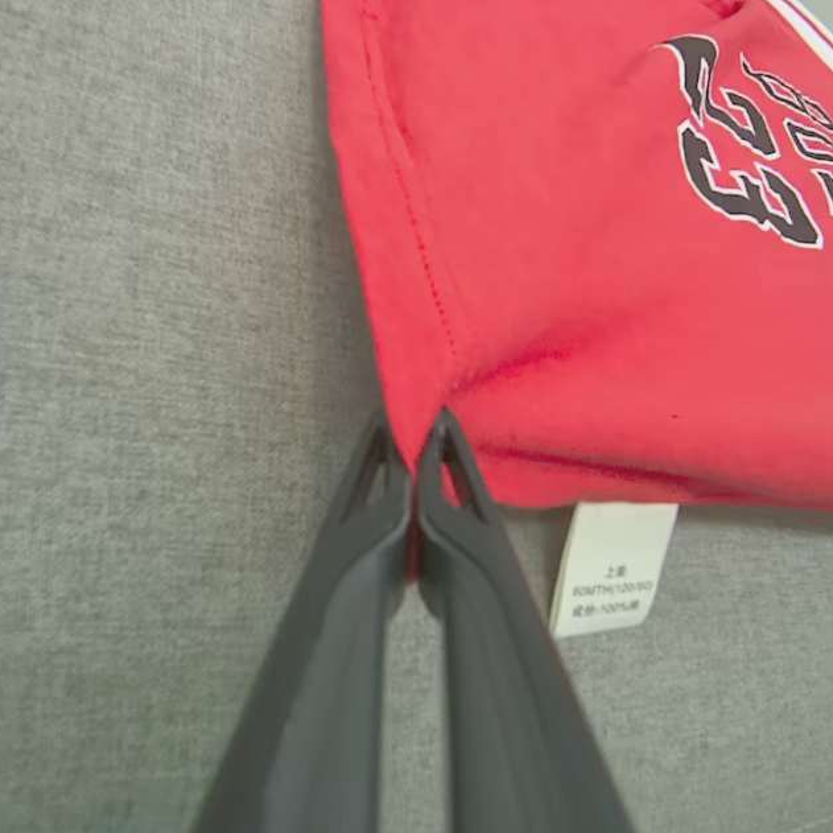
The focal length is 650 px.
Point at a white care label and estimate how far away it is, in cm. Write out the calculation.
Position in the image: (610, 568)
Edge pixels: (592, 633), (627, 503)
Size in the image = √((627 - 592)² + (633 - 503)²) = 135 px
True size ≈ 3.0 cm
Distance = focal length × true size / size in the image = 650 × 3.0 / 135 = 14.4 cm
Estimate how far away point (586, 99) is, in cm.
21.2
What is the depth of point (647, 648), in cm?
14.6
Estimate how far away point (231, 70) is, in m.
0.151
